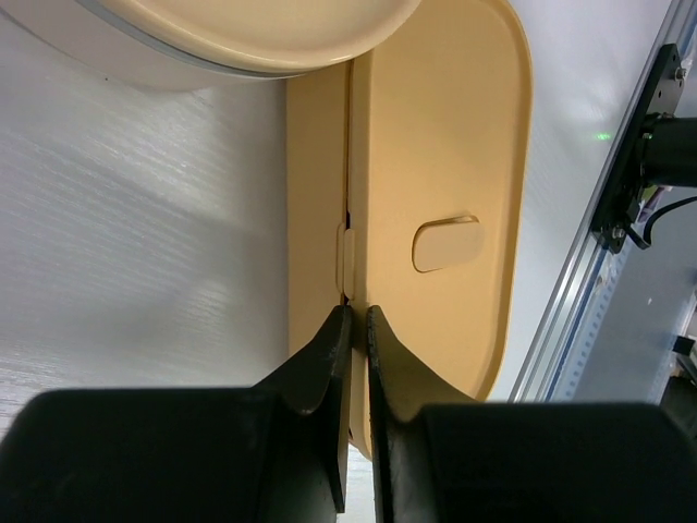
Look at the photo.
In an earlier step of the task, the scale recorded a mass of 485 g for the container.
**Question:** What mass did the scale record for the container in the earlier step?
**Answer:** 485 g

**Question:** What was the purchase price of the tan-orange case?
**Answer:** The photograph does not indicate its price.

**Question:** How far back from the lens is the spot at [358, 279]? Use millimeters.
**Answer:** 139 millimetres

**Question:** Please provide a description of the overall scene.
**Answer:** A black two-fingered gripper is positioned at the edge of a tan-orange plastic case with rounded corners, which rests on a pale, faintly grained surface. A round container with a tan-orange top is partly visible at the upper left. A metal rail with a black bracket and a cable runs along the right side.

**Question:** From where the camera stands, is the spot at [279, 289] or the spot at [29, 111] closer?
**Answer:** The spot at [29, 111]

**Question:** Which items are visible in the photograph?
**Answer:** Tan-orange case, round container, black gripper, metal rail, black bracket, cable

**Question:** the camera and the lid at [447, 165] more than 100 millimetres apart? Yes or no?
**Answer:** Yes

